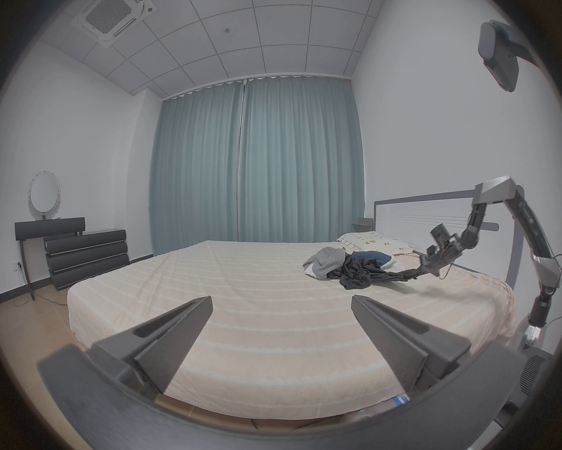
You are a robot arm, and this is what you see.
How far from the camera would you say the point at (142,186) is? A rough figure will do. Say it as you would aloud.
one hundred eighty-eight centimetres
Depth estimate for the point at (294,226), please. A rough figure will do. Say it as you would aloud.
one hundred ninety-two centimetres
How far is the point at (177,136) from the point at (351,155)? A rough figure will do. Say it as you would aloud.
two hundred sixty-six centimetres
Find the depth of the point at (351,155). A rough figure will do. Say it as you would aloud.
one hundred eighty-four centimetres
